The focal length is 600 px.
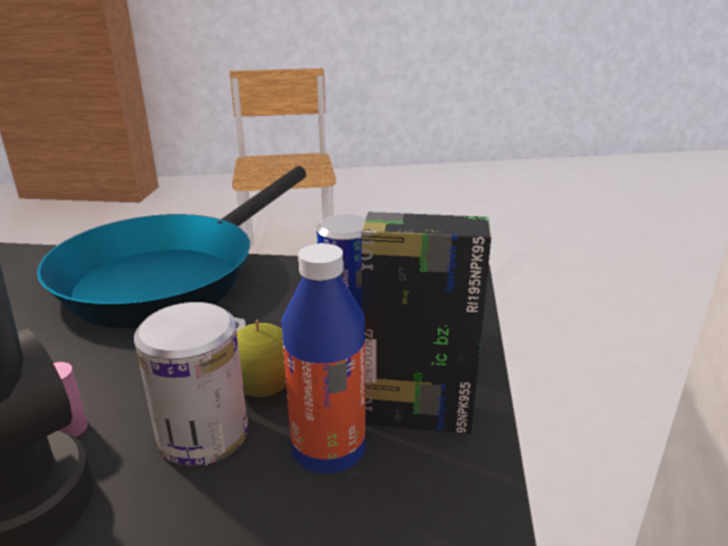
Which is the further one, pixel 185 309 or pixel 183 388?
pixel 185 309

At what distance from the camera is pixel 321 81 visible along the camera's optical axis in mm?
2711

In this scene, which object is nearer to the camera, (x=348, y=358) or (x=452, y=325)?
(x=348, y=358)

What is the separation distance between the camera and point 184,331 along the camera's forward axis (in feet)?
1.446

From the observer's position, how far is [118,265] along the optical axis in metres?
0.770

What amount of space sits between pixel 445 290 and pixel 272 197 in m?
0.469

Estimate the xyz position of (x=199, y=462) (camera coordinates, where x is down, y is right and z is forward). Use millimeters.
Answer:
(147, -127, 464)

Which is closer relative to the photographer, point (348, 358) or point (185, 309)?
point (348, 358)

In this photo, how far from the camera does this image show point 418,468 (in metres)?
0.469

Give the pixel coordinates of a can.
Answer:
[192, 382]

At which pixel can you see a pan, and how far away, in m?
(154, 262), 0.778 m

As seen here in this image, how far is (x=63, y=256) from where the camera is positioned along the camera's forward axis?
0.726 meters

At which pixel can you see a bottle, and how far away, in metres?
(324,364), 0.416 metres

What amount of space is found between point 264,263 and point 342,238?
10.66 inches

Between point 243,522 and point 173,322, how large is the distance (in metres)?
0.154

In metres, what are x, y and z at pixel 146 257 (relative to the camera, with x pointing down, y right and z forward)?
(-0.020, -0.287, 0.790)

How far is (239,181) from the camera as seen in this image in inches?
99.43

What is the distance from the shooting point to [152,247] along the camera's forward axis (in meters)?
0.808

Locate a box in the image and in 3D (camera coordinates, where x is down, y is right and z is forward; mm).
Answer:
(423, 317), at (34, 45, 454)

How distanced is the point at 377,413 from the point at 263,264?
33.6 centimetres

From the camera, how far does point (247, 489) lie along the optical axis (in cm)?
45.0
